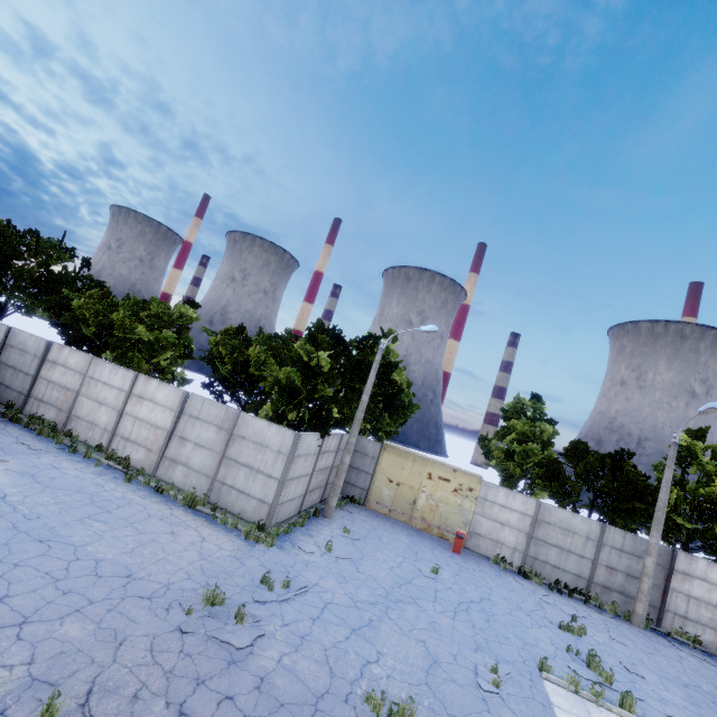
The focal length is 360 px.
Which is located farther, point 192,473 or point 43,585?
point 192,473

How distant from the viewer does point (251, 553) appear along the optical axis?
37.1 ft

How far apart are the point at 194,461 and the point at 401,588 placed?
30.6 ft

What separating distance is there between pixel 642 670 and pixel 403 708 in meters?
11.1

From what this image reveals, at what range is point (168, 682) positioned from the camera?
241 inches

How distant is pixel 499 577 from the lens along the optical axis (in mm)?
16594

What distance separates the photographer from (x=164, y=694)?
232 inches

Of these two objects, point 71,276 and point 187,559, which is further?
point 71,276

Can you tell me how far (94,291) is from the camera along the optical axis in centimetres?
2097

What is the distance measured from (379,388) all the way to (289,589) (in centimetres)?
1238

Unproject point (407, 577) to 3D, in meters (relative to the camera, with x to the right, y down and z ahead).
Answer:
(1.82, 8.16, 13.36)

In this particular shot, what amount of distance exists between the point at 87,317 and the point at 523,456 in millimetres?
28815

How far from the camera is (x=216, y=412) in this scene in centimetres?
1506

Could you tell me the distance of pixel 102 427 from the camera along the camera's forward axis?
15984 mm

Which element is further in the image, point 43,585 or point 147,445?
point 147,445

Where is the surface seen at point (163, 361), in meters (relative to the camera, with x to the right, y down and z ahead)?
(-10.68, 0.15, 19.59)

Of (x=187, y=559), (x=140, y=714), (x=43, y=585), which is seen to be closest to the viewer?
(x=140, y=714)

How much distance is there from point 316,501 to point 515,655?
409 inches

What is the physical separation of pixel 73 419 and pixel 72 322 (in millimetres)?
6191

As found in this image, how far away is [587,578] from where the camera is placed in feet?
58.1

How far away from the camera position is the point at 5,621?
626 cm

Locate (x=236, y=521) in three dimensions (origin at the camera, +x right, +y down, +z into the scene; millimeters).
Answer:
(-4516, 6057, 13320)

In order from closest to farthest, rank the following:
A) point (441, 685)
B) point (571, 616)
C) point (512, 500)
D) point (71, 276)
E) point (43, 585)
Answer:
1. point (43, 585)
2. point (441, 685)
3. point (571, 616)
4. point (512, 500)
5. point (71, 276)
